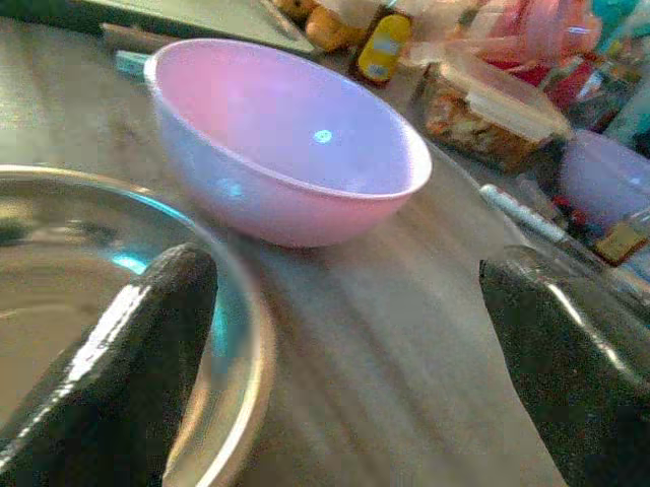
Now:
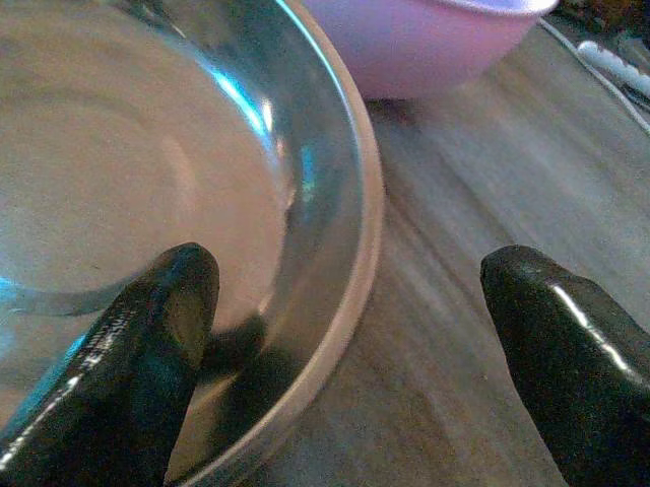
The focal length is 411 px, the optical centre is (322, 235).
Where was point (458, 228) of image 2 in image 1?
[350, 365]
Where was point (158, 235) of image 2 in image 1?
hidden
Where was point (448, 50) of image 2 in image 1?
[333, 221]
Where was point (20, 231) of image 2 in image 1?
out of view
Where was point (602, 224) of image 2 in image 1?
[488, 355]
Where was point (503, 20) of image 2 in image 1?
[373, 202]
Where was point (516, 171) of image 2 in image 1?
[413, 307]
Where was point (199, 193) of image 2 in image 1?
hidden
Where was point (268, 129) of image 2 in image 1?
hidden
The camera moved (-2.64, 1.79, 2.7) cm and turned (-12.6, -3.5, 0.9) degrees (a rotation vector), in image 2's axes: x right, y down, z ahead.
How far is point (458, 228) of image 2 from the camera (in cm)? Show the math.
In image 1: (350, 365)
Lens distortion: small
Without the rotation = (350, 365) rotated by (12.6, 3.5, -0.9) degrees = (375, 270)
Parallax in x = 375 - 458 = -83 px
Pixels from centre = 375 - 322 = 53 px
Depth = (focal length * move right - pixels from centre * move ahead) / parallax = (411 * (-2.64) - 53 * 2.7) / (-83) = (-1085.04 - 143.1) / (-83) = -1228.14 / (-83) = 14.8 cm
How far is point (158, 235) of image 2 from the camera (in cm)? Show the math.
In image 1: hidden, so can't triangulate
Estimated depth ≈ 11.6 cm
